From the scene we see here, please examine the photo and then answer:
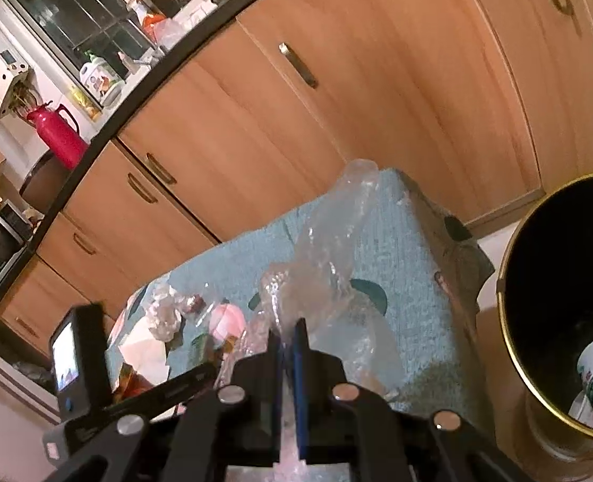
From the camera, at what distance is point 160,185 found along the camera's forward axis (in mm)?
794

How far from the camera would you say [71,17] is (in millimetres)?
1002

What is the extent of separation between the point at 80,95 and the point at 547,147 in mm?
1811

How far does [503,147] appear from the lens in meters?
0.603

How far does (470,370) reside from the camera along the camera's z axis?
0.613 feet

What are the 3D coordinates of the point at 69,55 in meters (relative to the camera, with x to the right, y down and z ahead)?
(-1.126, -0.943, 1.146)

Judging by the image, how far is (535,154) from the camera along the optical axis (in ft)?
1.912

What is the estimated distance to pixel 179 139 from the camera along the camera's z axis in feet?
2.315

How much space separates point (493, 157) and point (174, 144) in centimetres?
74.0

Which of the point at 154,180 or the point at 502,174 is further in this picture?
the point at 154,180

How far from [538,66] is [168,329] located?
794 millimetres

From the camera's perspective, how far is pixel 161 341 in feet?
1.351

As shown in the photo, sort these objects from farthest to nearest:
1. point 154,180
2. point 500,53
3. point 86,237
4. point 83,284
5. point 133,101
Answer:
1. point 83,284
2. point 86,237
3. point 154,180
4. point 133,101
5. point 500,53

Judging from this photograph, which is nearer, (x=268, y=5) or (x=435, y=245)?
(x=435, y=245)

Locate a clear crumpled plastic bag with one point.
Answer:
[327,260]

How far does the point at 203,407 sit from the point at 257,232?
0.393 metres

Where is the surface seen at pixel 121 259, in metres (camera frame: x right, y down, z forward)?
(-0.606, 0.061, 1.022)

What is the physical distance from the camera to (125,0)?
967 mm
